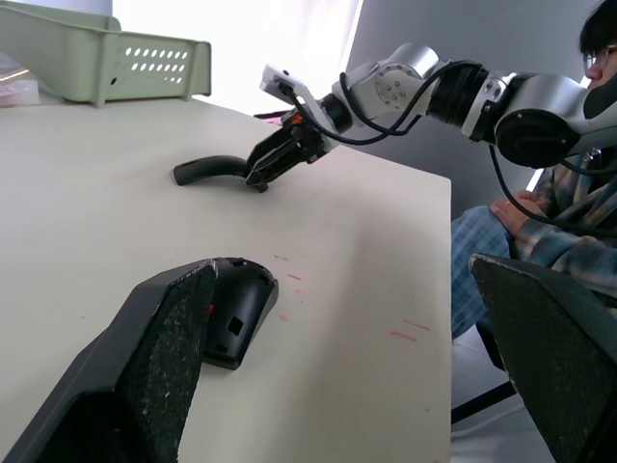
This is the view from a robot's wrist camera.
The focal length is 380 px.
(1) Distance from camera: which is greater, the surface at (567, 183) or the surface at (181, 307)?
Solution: The surface at (567, 183).
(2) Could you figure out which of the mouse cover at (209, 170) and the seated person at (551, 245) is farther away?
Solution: The seated person.
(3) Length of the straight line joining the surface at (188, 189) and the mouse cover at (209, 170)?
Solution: ~0.036 m.
